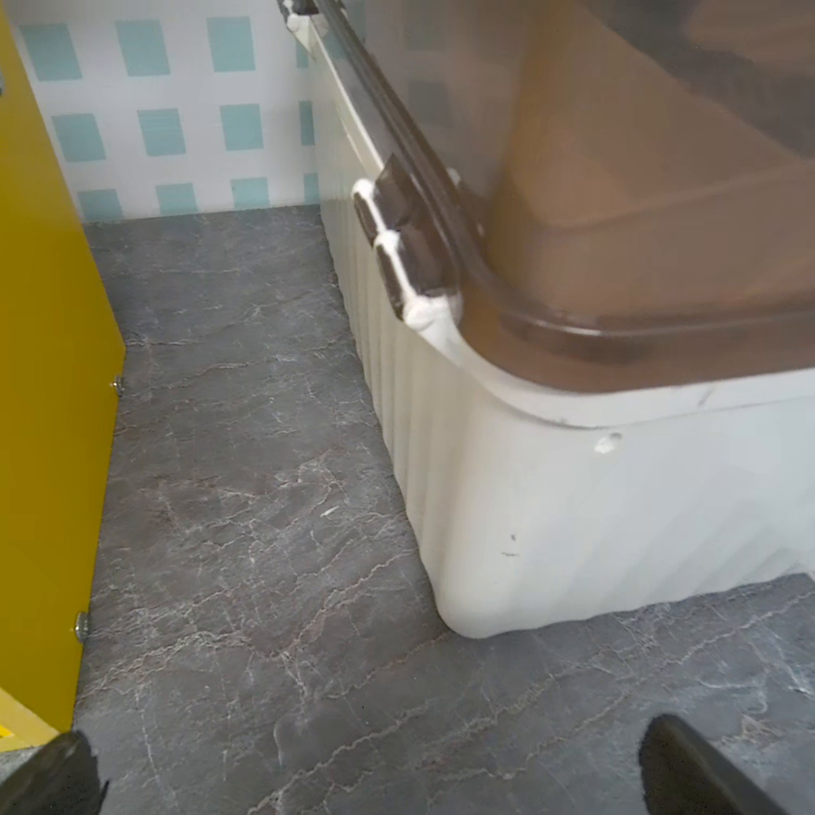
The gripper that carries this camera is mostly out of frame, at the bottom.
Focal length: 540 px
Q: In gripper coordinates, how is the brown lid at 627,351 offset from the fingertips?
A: Head 1.9 inches right, 2.4 inches up and 1.4 inches forward.
